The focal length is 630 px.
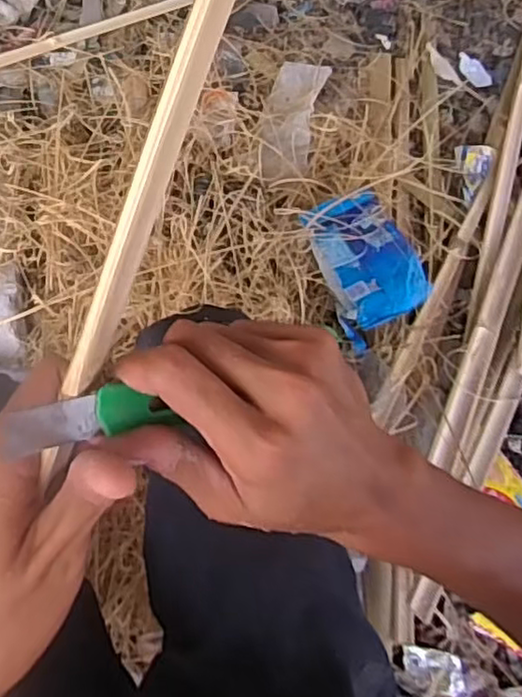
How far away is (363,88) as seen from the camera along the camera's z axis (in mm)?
1082

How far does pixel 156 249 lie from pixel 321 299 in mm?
260

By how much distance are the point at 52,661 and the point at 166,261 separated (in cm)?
46.3

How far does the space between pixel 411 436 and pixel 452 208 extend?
356 millimetres

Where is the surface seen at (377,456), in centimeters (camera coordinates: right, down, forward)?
(4.9, 4.2, 33.4)

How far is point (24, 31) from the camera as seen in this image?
3.261ft

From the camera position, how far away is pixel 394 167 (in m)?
0.986

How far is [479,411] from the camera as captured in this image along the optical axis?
94.4 centimetres

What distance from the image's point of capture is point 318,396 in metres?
0.288

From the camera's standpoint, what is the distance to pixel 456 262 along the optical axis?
3.363ft

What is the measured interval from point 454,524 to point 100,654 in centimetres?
32.0

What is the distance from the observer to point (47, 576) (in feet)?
0.893

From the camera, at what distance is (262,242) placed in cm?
91.3

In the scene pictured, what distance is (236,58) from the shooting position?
41.55 inches

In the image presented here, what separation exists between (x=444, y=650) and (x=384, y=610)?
8.2 centimetres

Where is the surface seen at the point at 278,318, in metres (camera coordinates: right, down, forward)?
(0.017, -0.052, 0.893)

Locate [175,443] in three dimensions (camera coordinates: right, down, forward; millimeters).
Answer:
(-38, 35, 281)
